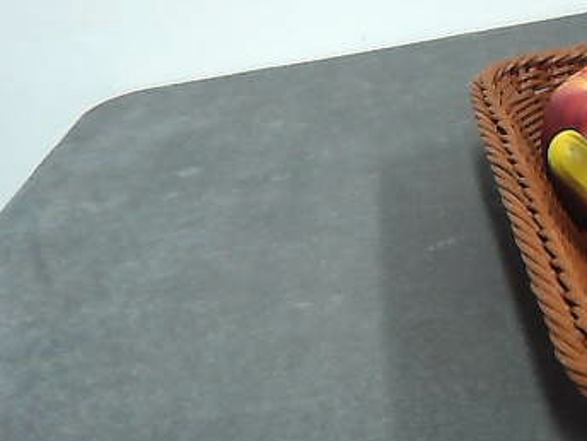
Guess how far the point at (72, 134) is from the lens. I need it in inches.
28.1 in.
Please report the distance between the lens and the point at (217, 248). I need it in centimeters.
44.6 cm.
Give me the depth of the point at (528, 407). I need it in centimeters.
28.1 cm.
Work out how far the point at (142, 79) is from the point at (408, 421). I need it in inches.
21.4 in.
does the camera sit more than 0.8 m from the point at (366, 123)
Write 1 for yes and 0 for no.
0
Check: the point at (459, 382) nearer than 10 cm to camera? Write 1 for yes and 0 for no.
0
